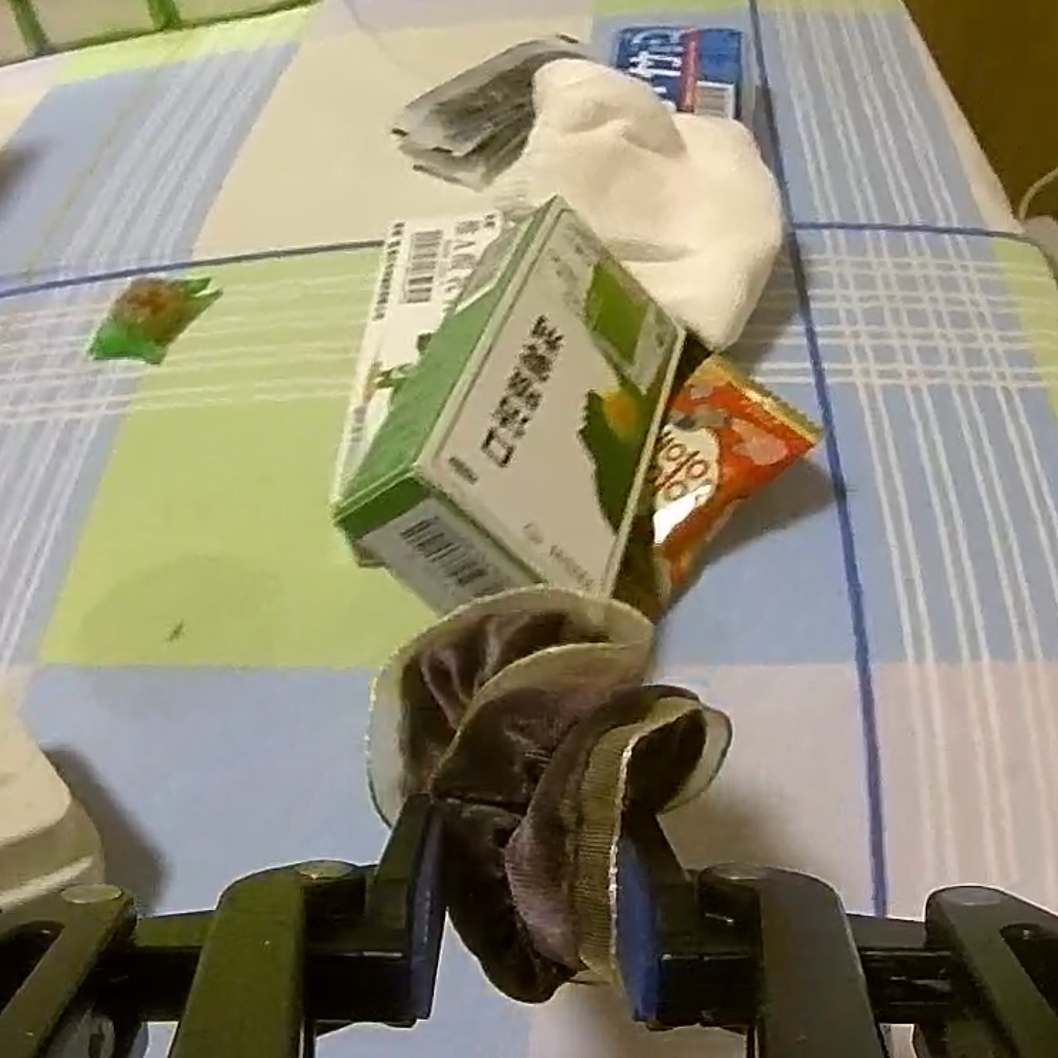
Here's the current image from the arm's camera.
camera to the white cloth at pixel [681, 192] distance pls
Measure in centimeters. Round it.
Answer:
31 centimeters.
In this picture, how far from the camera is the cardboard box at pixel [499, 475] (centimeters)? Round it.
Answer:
22 centimeters from the camera.
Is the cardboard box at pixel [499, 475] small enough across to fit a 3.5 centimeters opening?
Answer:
No
